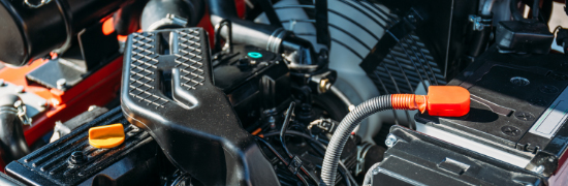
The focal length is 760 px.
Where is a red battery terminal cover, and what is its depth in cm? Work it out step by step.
Location: (436, 101)
Opposite edges: (390, 101), (469, 100)
Apparent size = sqrt((469 - 390)^2 + (101 - 100)^2) = 79 px
Physical size ≈ 9.7 cm
Distance from the camera = focal length * physical size / apparent size = 760 * 9.7 / 79 = 93.3 cm
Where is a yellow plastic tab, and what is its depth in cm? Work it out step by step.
Location: (106, 135)
Opposite edges: (89, 138), (123, 133)
Apparent size = sqrt((123 - 89)^2 + (138 - 133)^2) = 34 px
Physical size ≈ 4.8 cm
Distance from the camera = focal length * physical size / apparent size = 760 * 4.8 / 34 = 107.3 cm
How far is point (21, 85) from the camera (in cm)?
134.5
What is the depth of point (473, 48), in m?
1.235
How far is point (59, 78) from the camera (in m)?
1.341
